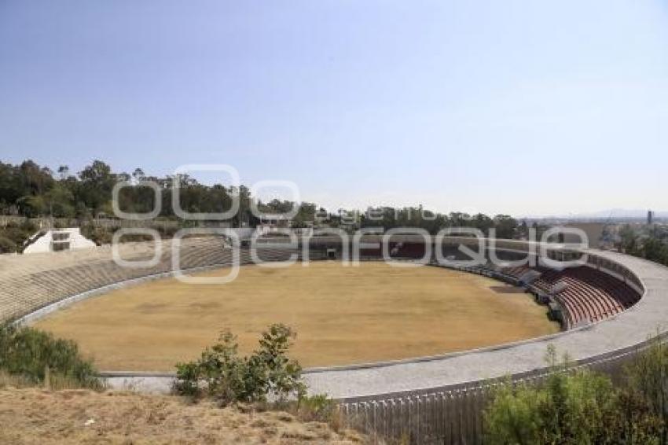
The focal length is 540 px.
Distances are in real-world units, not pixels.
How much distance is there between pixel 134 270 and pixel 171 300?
33.5 ft

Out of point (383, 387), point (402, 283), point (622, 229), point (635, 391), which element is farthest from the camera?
point (622, 229)

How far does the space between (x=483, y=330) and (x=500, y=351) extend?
976cm

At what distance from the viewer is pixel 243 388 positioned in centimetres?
923

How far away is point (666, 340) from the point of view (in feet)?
43.3

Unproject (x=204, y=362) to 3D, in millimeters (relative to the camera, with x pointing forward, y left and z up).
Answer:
(9594, 2294, -2489)

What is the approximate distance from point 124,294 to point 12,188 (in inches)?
1555

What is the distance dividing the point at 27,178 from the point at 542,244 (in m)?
63.2

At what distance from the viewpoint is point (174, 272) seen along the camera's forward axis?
43625 mm

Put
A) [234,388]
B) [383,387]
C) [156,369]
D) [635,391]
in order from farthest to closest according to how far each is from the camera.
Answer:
[156,369] > [383,387] > [234,388] > [635,391]

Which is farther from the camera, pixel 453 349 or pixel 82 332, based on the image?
pixel 82 332

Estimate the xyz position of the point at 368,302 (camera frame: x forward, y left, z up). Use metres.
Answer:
(30.53, -1.93, -4.50)

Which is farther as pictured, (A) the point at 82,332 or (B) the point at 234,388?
(A) the point at 82,332

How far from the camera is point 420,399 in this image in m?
9.79

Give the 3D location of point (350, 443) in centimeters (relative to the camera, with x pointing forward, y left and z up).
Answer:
(746, -23, -305)

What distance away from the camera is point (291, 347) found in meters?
20.1

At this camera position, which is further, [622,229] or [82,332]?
[622,229]

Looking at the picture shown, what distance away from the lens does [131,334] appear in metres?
23.2

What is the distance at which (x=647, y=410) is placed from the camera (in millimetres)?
7047

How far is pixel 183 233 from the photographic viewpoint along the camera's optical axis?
5956 centimetres

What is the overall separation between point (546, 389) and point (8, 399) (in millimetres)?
8255

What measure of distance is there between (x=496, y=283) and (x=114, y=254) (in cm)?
2824

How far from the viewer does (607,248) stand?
41625mm
